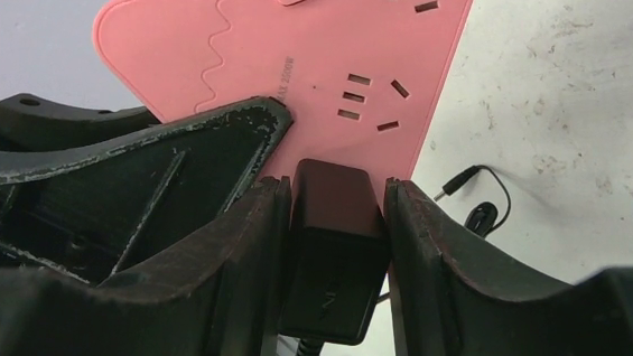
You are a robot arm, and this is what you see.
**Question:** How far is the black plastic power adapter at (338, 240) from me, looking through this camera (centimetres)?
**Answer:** The black plastic power adapter at (338, 240) sits about 12.3 cm away.

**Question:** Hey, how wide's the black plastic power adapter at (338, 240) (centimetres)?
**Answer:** 2.5 cm

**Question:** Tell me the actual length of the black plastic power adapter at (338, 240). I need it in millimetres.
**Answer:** It comes to about 55 mm.

